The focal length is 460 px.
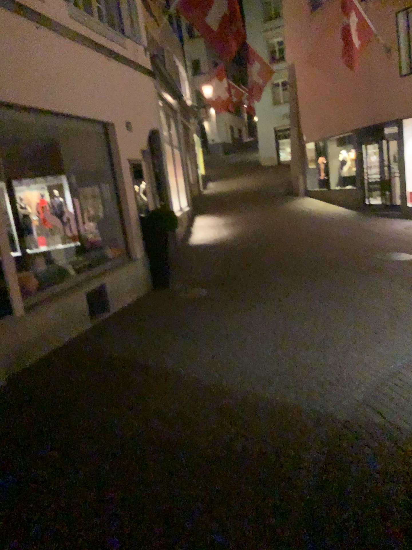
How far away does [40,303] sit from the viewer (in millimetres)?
4895

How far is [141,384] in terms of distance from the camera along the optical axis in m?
4.09

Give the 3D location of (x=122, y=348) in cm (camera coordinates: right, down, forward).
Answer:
(-88, 84, 493)

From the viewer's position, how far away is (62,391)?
403 centimetres

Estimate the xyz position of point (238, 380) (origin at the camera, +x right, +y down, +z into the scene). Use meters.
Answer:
(0.30, 0.99, 4.11)

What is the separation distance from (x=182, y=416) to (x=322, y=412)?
1.04 m

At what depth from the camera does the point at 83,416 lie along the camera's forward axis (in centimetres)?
354

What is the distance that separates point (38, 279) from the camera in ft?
16.2

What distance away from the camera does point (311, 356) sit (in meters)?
4.62

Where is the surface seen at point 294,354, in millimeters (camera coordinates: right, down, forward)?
(902, 866, 4680)

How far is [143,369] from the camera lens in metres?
4.40

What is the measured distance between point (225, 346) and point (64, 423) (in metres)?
1.97

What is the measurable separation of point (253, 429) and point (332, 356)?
1.70 m

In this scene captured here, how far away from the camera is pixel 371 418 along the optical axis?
10.8 ft

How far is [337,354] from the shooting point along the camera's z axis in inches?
184
